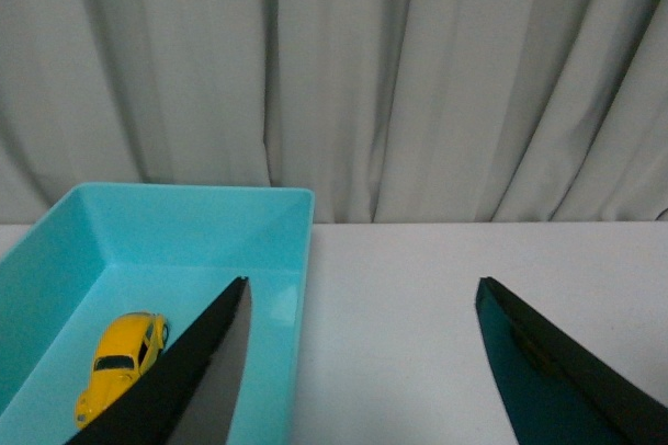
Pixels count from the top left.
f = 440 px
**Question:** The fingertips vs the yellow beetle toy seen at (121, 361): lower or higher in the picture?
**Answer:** In the picture, the fingertips appear higher than the yellow beetle toy seen at (121, 361).

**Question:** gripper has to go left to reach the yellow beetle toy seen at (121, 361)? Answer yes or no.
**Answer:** Yes.

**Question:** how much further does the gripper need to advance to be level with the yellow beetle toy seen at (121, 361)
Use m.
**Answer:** The yellow beetle toy seen at (121, 361): 0.141 metres.

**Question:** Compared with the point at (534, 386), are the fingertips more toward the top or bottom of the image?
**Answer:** The fingertips are nearer the top of the image than the point at (534, 386).

